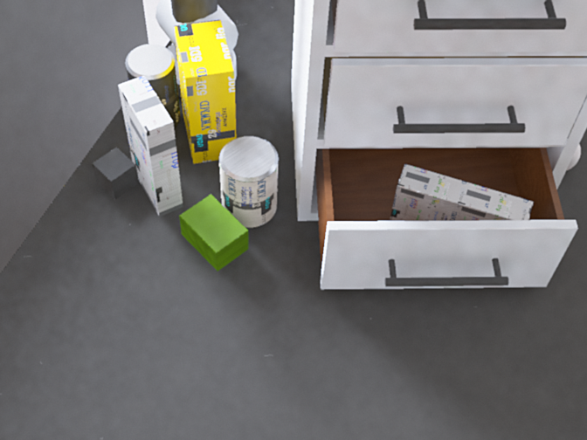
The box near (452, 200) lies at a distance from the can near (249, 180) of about 252 mm.
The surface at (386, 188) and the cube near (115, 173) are 366 mm apart.
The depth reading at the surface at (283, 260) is 1151 mm.
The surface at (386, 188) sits 1200 mm from the camera.
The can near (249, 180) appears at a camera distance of 1089 mm.
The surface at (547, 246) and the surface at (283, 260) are 331 mm apart.
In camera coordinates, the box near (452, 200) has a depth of 1089 mm.
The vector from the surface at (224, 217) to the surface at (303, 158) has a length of 136 mm.
